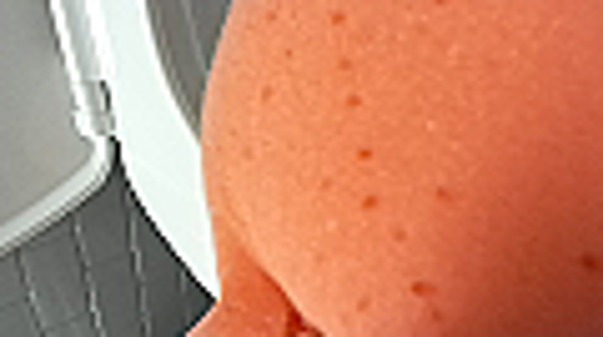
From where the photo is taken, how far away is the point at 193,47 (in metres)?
0.279

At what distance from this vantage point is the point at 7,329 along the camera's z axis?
0.630m

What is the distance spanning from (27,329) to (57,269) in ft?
0.332

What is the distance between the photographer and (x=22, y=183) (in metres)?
0.300

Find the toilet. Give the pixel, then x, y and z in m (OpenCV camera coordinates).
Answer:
(143, 123), at (-0.101, -0.029, 0.278)

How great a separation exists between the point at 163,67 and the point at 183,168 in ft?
0.197

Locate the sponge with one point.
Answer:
(449, 138)

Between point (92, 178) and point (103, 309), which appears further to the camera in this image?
point (103, 309)

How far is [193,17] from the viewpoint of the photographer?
0.292 m

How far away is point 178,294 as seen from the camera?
2.756ft

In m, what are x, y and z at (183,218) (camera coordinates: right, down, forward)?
(-0.074, 0.031, 0.274)

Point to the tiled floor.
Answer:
[22,314]

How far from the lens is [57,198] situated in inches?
12.18

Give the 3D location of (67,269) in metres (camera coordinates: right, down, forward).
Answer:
(-0.351, 0.151, 0.658)

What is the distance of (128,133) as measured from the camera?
0.973ft

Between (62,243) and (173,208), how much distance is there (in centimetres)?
45.4

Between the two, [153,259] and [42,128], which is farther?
[153,259]

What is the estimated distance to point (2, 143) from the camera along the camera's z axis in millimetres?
288

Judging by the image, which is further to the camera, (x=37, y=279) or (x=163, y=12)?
(x=37, y=279)

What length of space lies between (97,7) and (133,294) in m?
0.618
